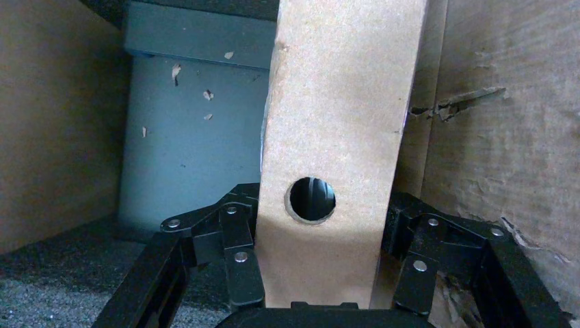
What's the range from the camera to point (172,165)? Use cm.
I'd say 25.9 cm.
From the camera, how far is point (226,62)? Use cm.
24.2 cm.
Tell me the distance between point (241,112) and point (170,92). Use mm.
That's roughly 63 mm.
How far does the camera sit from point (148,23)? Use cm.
Looks like 23.8 cm.
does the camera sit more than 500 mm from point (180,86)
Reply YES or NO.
NO
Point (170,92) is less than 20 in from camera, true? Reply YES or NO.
YES
